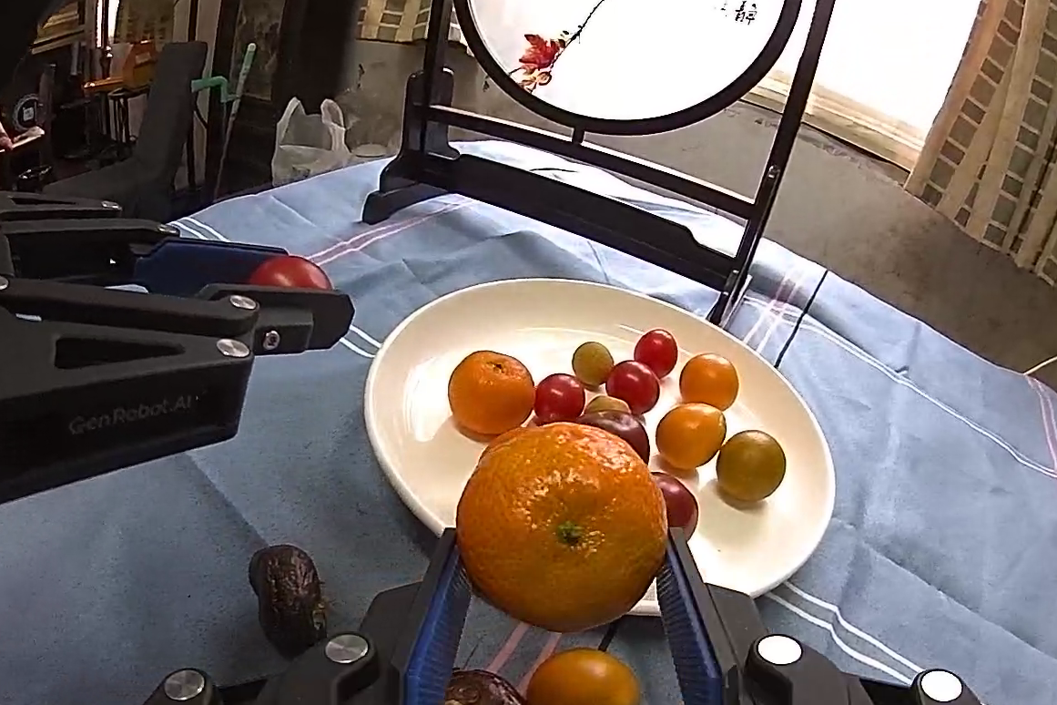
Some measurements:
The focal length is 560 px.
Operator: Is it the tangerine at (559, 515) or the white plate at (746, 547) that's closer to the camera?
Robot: Looks like the tangerine.
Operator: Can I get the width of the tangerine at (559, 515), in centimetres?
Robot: Approximately 4.1 centimetres.
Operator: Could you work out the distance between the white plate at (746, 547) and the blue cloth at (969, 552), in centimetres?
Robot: ~18.4 centimetres
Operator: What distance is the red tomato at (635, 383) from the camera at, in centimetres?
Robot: Depth: 31.8 centimetres.
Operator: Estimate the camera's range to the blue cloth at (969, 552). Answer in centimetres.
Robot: Approximately 29.3 centimetres.
